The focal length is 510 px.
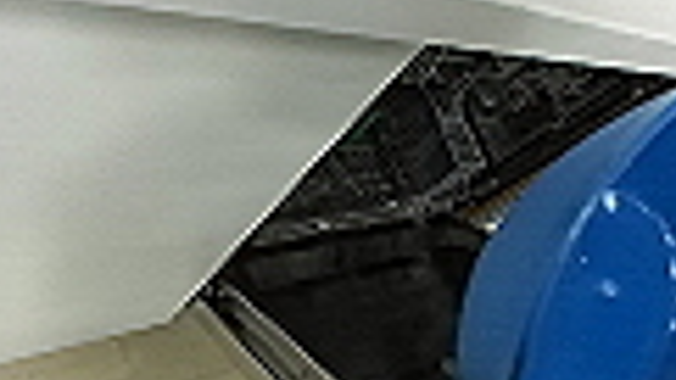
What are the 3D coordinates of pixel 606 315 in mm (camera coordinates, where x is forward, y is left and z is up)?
(199, -109, -51)

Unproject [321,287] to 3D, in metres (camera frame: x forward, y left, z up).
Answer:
(0.816, 0.025, -0.156)

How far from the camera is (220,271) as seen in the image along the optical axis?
0.71 m

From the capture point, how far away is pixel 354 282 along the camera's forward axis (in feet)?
2.82

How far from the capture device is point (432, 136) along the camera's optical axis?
932 mm

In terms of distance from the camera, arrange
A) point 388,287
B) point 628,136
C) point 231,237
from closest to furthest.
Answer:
1. point 628,136
2. point 231,237
3. point 388,287

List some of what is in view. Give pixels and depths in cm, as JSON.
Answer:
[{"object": "rack", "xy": [466, 142], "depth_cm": 91.6}]

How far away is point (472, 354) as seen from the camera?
127mm

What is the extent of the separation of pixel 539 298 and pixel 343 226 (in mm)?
779

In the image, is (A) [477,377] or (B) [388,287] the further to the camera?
(B) [388,287]

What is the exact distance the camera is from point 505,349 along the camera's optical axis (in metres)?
0.11

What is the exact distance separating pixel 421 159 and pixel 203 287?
1.525 feet

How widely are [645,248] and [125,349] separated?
0.92 meters

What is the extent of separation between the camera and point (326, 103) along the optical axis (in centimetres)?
39.2

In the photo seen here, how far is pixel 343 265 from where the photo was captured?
0.85m

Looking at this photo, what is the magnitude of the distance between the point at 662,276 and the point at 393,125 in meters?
0.82

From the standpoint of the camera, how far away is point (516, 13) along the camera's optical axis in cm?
28.0

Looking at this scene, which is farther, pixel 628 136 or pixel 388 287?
pixel 388 287
